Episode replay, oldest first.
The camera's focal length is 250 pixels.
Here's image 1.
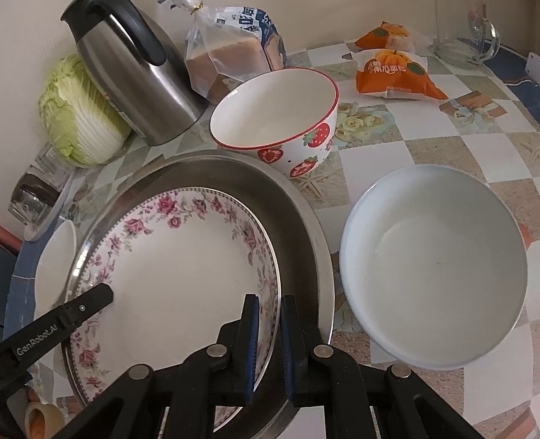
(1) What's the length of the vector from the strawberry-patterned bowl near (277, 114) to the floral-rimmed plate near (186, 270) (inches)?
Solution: ~7.0 in
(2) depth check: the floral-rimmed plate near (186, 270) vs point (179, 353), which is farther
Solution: The floral-rimmed plate near (186, 270)
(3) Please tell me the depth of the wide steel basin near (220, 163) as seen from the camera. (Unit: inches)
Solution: ~7.4 in
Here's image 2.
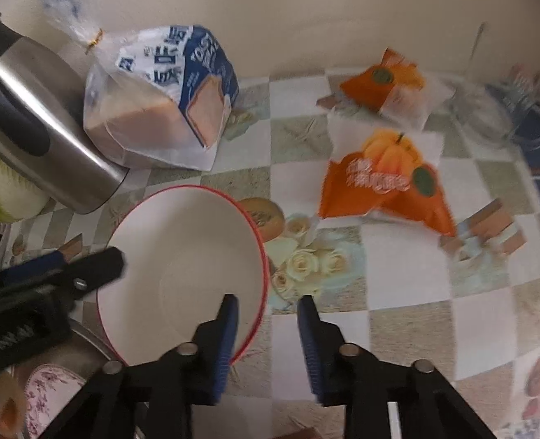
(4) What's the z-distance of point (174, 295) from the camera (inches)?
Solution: ~6.7 in
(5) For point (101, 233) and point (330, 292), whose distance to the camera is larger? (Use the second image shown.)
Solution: Point (101, 233)
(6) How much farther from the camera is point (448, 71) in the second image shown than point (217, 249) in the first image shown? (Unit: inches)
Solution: 2.2 in
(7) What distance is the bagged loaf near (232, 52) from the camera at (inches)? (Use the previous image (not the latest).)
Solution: ~9.9 in
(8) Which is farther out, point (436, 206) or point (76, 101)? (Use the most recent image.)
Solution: Point (76, 101)
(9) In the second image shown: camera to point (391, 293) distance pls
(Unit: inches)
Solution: ~6.1 in
